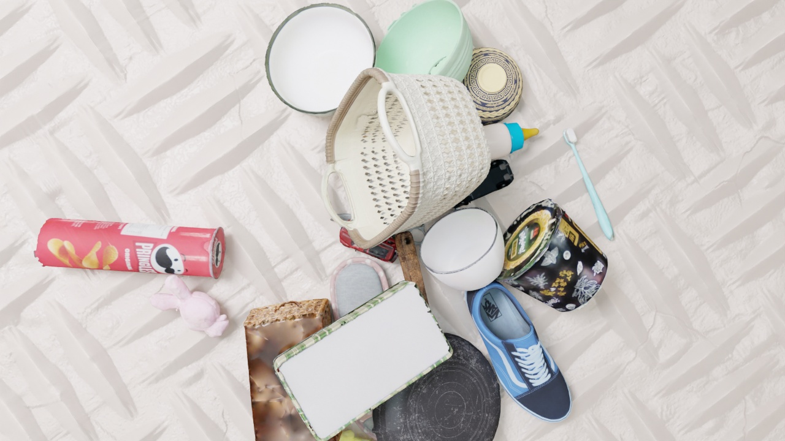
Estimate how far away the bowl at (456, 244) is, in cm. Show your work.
Opposite edges: (419, 249), (504, 249)
True size across the line of sight: about 11.6 cm
Apparent size = 504 - 419 = 85 px
Focal length: about 560 px
Depth = focal length * true size / apparent size = 560 * 11.6 / 85 = 76.4 cm
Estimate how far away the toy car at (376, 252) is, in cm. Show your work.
Opposite edges: (339, 240), (396, 250)
True size across the line of sight: about 8.3 cm
Apparent size = sqrt((396 - 339)^2 + (250 - 240)^2) = 58 px
Depth = focal length * true size / apparent size = 560 * 8.3 / 58 = 80.1 cm
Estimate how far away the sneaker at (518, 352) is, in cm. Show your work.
Opposite edges: (479, 289), (558, 421)
True size across the line of sight: about 21.6 cm
Apparent size = sqrt((558 - 479)^2 + (421 - 289)^2) = 154 px
Depth = focal length * true size / apparent size = 560 * 21.6 / 154 = 78.5 cm
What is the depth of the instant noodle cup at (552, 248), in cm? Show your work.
Opposite edges: (510, 224), (588, 302)
True size across the line of sight: about 15.2 cm
Apparent size = sqrt((588 - 510)^2 + (302 - 224)^2) = 110 px
Depth = focal length * true size / apparent size = 560 * 15.2 / 110 = 77.4 cm
